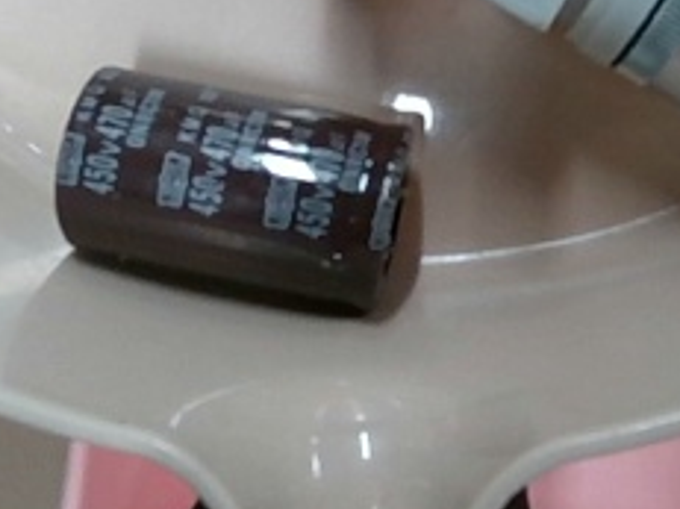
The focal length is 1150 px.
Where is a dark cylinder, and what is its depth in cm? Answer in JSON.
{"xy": [225, 186], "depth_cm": 17.5}
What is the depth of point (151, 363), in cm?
15.7
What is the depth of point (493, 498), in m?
0.137
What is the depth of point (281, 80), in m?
0.203
